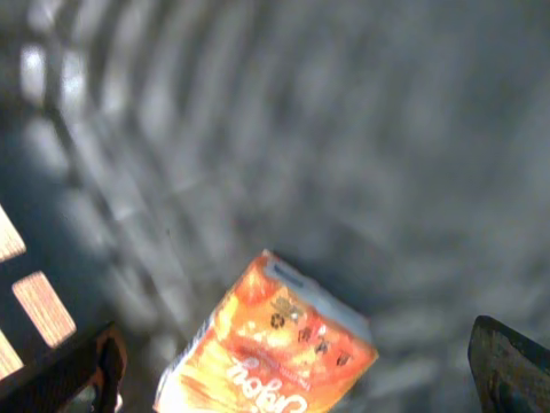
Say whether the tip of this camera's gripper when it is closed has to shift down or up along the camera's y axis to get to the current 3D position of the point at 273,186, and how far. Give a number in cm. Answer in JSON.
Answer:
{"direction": "up", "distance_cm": 4.1}

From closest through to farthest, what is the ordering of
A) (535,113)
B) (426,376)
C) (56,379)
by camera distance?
(56,379), (535,113), (426,376)

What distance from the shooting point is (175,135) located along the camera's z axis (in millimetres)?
144

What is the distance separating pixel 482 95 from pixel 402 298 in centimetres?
7.9

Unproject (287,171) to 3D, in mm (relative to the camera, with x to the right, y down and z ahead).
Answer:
(5, -13, 140)

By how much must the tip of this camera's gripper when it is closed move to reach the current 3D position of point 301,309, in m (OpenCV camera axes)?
(0.003, -0.001, 0.026)

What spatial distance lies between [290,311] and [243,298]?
1.6 cm

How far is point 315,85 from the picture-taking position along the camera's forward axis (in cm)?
13.2

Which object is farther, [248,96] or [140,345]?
[140,345]

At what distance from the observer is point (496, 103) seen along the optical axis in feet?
0.403

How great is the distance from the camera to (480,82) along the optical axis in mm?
122

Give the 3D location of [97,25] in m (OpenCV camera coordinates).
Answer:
(-0.065, -0.067, 0.141)

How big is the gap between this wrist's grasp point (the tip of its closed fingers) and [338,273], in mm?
53

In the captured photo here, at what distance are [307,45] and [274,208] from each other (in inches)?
2.36

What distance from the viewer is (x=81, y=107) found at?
0.487 feet

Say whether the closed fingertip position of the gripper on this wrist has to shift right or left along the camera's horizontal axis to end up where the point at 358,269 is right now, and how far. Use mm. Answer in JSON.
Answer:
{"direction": "right", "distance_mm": 27}

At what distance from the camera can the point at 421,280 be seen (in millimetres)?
139

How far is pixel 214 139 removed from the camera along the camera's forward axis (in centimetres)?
14.2

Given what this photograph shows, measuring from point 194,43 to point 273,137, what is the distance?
44 mm

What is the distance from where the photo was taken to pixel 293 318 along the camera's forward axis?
0.396ft

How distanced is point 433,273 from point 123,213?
12.5 cm

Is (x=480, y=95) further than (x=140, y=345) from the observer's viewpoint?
No

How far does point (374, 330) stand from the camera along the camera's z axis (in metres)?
0.146

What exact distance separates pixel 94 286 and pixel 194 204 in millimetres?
54

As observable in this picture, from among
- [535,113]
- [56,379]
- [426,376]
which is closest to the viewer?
[56,379]

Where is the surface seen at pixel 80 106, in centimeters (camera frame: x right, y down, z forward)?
(-7.5, -3.9, 14.8)
